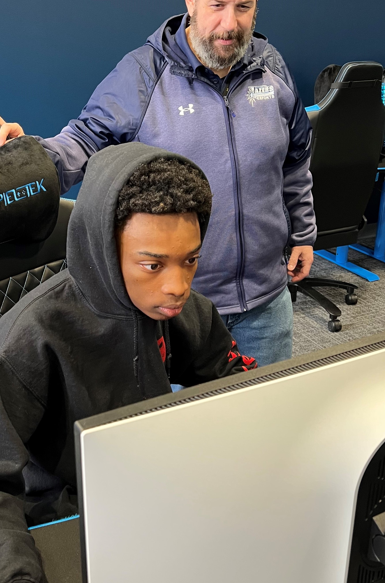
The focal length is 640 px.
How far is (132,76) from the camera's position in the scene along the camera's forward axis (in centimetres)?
165

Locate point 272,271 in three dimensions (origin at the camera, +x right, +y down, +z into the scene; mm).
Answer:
(220, -55, 1760)

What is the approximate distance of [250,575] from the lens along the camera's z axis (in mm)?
583

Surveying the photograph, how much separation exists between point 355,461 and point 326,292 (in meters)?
3.12

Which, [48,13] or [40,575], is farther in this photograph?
[48,13]

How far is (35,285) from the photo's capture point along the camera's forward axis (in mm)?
1341

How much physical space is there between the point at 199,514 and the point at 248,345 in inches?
49.3

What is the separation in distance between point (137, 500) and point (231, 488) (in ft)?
0.28

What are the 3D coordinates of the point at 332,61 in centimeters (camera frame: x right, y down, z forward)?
(87, -143, 399)

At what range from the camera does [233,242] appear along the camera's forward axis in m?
1.67

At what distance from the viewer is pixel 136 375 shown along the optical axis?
103cm

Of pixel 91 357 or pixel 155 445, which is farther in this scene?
pixel 91 357

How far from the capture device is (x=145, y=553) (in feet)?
1.71

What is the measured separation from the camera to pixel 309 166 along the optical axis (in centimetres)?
279

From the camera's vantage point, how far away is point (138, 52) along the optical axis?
169cm

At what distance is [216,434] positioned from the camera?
1.71ft

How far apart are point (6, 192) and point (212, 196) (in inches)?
15.1

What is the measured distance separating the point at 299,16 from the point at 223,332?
3126 mm

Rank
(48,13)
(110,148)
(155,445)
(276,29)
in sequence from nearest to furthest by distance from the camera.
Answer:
(155,445), (110,148), (48,13), (276,29)

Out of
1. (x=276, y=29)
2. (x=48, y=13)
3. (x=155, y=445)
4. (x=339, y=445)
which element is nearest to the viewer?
(x=155, y=445)

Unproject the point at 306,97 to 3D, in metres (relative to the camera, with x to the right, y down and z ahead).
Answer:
(0.71, -1.22, 4.05)

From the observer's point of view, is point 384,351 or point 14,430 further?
point 14,430

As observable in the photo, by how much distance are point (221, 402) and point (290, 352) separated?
1385 mm
